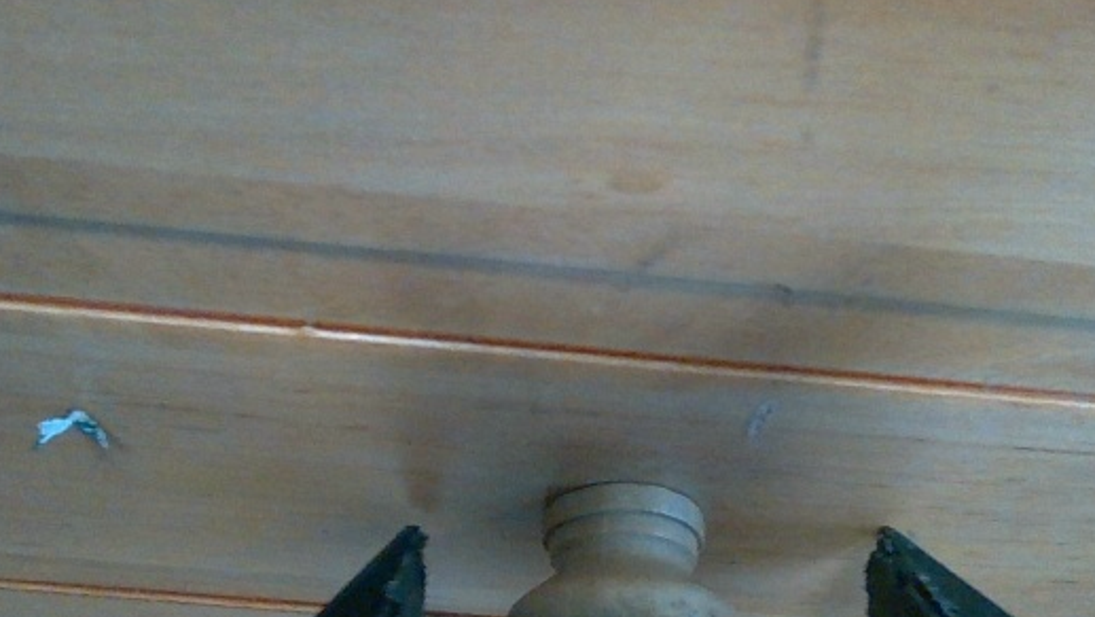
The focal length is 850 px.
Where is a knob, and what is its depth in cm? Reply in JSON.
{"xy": [623, 596], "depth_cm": 8.1}
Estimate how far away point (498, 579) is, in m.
0.111
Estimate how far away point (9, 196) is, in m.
0.062
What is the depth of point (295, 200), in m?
0.061
